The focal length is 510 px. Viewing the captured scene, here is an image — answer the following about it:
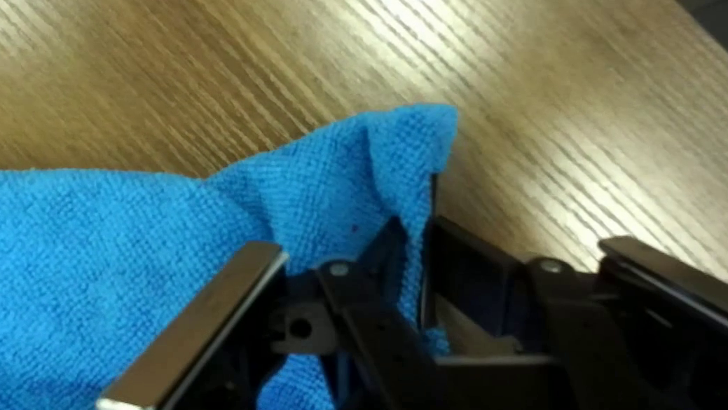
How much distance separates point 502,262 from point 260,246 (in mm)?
59

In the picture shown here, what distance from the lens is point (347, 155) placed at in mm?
151

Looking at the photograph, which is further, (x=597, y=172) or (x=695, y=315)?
(x=597, y=172)

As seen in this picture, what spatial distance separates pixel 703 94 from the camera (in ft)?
0.559

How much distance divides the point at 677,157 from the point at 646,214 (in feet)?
0.068

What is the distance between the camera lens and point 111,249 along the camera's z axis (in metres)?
0.151

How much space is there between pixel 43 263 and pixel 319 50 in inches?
4.24

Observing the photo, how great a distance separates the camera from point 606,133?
6.70 inches

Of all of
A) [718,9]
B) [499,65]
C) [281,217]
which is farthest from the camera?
[718,9]

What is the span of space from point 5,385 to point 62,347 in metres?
0.021

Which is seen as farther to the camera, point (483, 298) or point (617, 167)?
point (617, 167)

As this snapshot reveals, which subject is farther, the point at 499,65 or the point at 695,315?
the point at 499,65

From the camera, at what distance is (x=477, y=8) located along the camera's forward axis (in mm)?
167

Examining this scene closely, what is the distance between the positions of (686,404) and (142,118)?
0.539 feet

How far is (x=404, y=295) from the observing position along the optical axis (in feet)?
0.355

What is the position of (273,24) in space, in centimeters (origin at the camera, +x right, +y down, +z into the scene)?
(-3.0, -5.9, 16.6)

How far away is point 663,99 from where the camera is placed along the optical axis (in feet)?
0.557

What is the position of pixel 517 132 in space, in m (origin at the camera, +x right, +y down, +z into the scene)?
(0.050, -0.024, 0.170)

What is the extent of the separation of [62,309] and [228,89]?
85mm

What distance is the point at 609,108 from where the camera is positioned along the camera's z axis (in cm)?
17.0

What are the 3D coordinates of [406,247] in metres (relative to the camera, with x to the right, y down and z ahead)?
(0.012, 0.012, 0.152)

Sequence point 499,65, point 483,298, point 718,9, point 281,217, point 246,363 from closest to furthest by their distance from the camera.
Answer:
1. point 246,363
2. point 483,298
3. point 281,217
4. point 499,65
5. point 718,9

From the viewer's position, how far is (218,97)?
0.547ft
